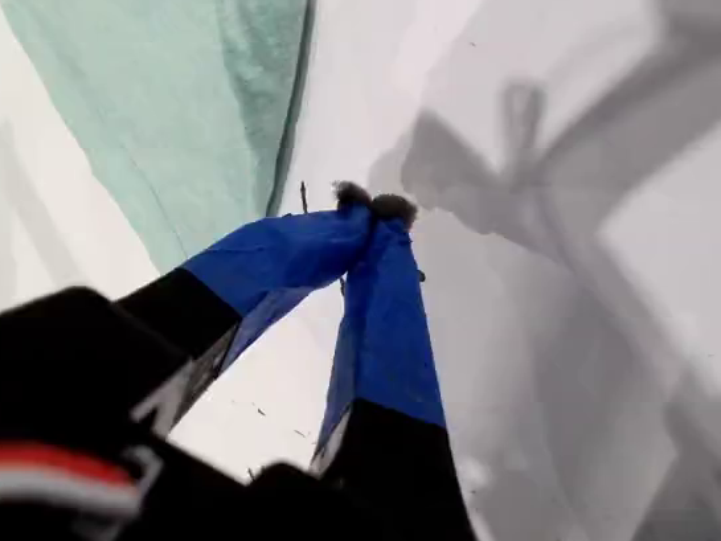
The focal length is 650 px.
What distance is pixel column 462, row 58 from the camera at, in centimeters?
I'd estimate 19.4 centimeters.

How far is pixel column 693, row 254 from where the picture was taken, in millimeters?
It's 161 millimeters away.

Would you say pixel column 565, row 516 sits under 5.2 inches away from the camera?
No.

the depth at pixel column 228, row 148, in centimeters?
Estimated at 26.4 centimeters.

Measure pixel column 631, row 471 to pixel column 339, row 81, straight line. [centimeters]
~15.4 centimeters

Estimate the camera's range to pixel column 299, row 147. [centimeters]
About 24.6 centimeters from the camera.

